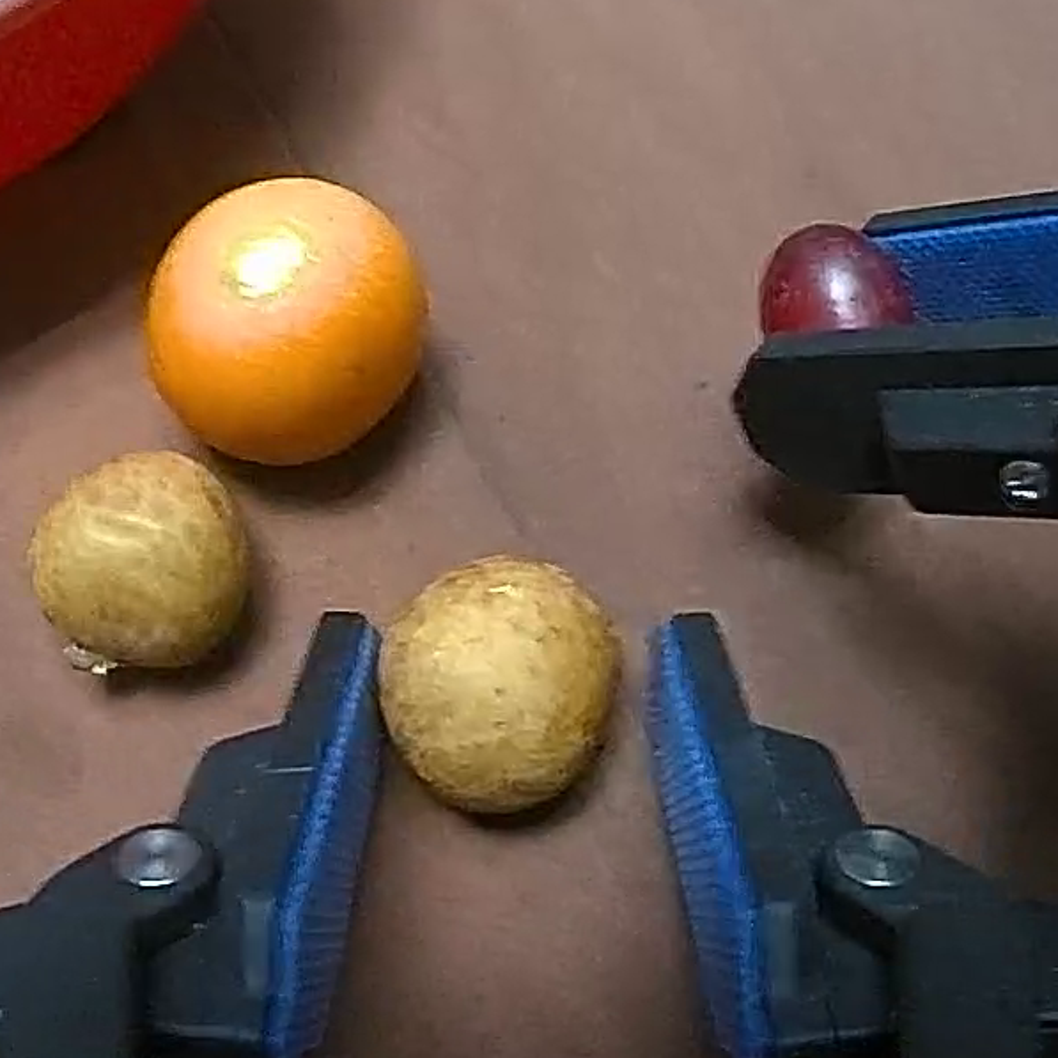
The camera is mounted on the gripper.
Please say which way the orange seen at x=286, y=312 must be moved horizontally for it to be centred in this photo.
Right.

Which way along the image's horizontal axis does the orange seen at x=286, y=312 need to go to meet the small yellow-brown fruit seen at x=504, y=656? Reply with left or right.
Right.

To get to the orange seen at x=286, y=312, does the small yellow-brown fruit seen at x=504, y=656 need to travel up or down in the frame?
Up.

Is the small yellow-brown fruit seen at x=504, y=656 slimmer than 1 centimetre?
No.

